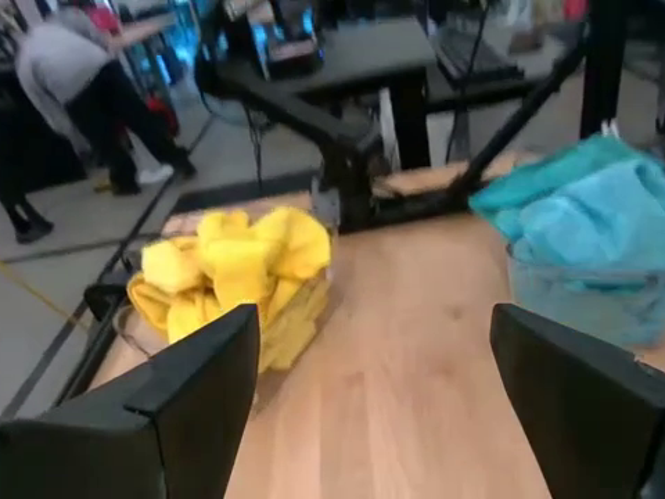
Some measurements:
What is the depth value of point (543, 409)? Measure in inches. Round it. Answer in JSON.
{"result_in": 3}
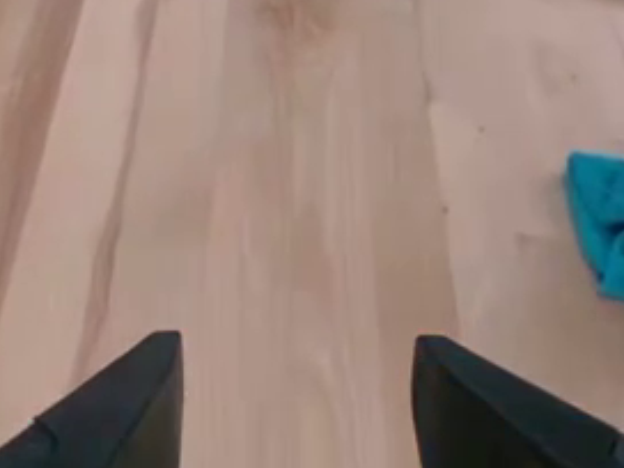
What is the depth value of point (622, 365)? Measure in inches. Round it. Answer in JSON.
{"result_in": 17}
